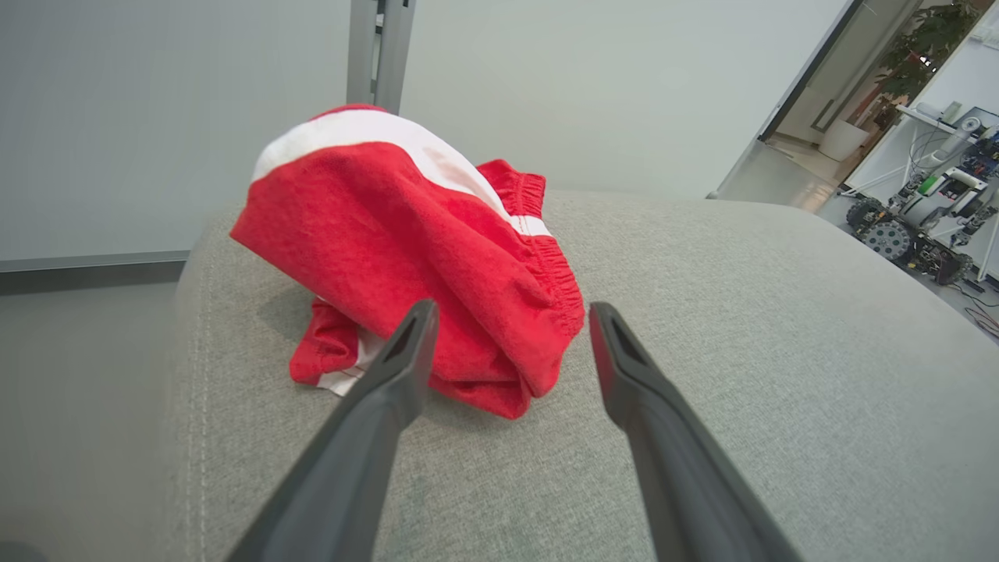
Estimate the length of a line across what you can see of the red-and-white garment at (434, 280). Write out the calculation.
Physical size ≈ 16.8 cm
Edges: (244, 210), (576, 333)
Size in pixels = √((576 - 244)² + (333 - 210)²) = 354 px
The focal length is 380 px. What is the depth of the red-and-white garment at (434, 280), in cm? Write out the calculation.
Distance = focal length · physical size / size in pixels = 380 · 16.8 / 354 = 18.0 cm
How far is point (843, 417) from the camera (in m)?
0.287
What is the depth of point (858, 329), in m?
0.403
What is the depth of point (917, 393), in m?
0.347
